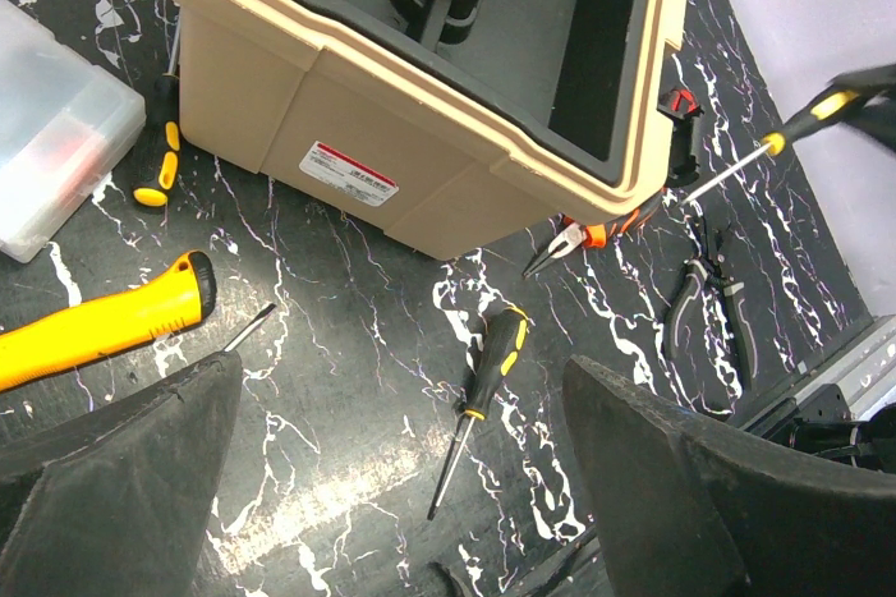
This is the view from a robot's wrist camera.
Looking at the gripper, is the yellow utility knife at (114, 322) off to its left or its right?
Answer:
Left.
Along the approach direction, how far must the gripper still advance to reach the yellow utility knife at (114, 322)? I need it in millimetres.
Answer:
95 millimetres.
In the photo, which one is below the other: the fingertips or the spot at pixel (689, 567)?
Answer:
The spot at pixel (689, 567).
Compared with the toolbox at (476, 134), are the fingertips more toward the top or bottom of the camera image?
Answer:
Bottom.
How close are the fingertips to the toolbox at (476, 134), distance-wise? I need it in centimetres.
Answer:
12.1 centimetres.
